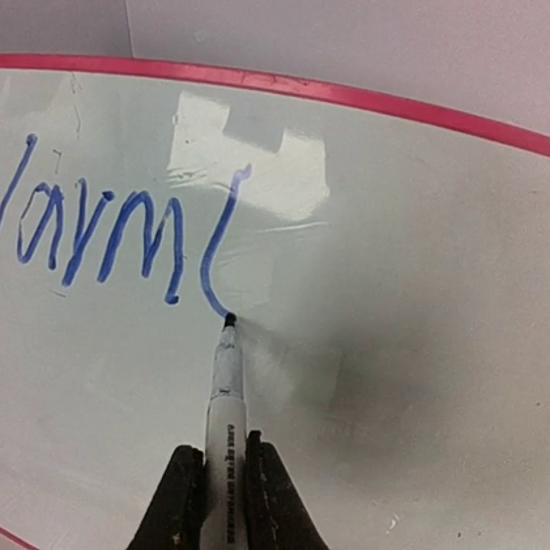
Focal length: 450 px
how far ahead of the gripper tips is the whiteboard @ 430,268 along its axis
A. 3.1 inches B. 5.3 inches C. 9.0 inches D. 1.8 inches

D

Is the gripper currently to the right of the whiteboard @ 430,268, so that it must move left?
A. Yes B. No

B

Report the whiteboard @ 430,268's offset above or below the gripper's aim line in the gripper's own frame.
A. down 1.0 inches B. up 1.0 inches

B

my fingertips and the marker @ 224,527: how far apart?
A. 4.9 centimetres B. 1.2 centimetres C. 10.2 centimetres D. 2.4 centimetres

D

